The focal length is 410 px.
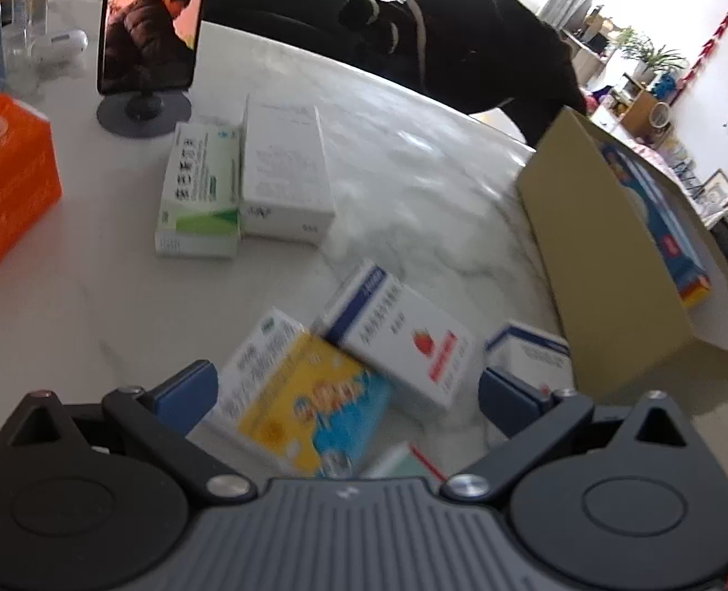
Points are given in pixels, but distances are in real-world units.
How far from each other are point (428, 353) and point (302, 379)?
73mm

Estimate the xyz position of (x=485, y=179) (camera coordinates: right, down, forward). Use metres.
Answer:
(0.136, -0.128, 0.431)

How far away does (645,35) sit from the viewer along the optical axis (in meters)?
2.410

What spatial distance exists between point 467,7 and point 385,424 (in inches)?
39.36

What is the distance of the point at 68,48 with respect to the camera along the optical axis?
0.273m

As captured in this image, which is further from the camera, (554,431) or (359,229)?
(359,229)

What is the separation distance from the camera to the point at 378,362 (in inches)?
8.42

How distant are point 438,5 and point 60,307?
100.8 centimetres

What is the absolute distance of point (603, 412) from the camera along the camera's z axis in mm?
80

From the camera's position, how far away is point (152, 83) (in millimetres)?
242

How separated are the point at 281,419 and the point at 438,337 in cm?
10.4

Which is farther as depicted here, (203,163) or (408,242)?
(408,242)

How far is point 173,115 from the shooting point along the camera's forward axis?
0.300 m

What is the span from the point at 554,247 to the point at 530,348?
14.8 cm

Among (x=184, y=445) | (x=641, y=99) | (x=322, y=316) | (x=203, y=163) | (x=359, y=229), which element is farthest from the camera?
(x=641, y=99)

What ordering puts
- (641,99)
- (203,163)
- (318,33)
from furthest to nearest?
(641,99) > (318,33) > (203,163)

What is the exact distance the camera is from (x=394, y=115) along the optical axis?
0.437m

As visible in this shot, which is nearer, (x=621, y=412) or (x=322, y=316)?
(x=621, y=412)

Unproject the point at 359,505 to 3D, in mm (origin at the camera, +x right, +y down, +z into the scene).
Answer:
(0, 32, 58)

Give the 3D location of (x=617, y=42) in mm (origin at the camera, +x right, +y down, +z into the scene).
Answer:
(2415, -2304, 2748)

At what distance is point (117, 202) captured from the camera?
23.4cm

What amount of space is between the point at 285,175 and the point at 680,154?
10.866ft

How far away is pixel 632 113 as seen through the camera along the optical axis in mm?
2529
